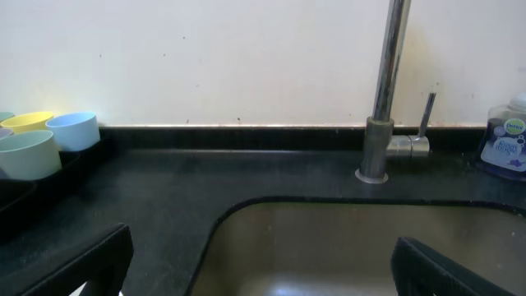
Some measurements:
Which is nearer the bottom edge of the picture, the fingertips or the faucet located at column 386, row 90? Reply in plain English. The fingertips are nearer the bottom of the picture than the faucet located at column 386, row 90.
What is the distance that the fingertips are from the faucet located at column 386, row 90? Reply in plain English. Straight-line range from the fingertips to the faucet located at column 386, row 90: 304 mm.
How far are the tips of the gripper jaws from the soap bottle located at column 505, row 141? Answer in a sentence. Distance from the claw tips to the soap bottle located at column 505, row 141 is estimated at 418 mm.
